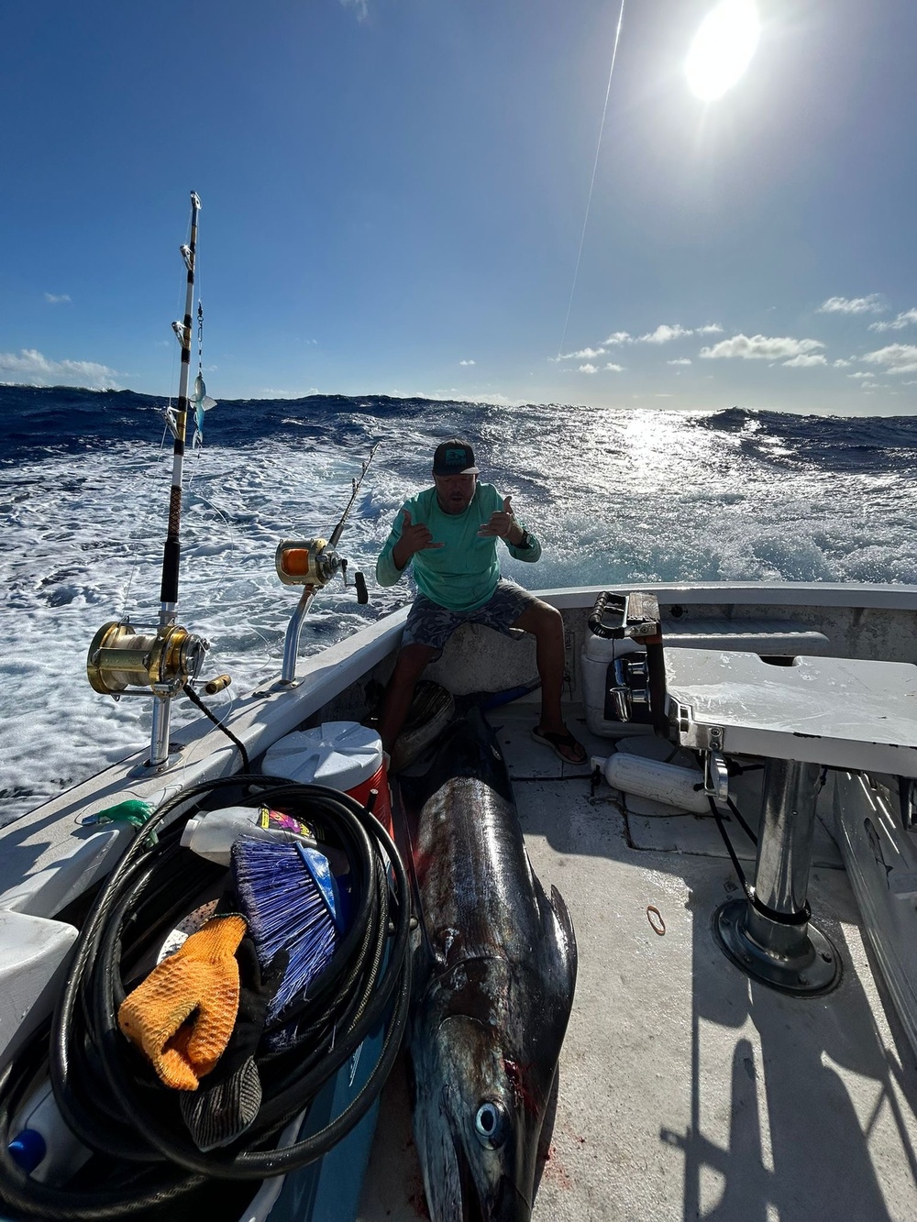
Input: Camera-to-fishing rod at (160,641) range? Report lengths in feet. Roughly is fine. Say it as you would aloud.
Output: Five feet.
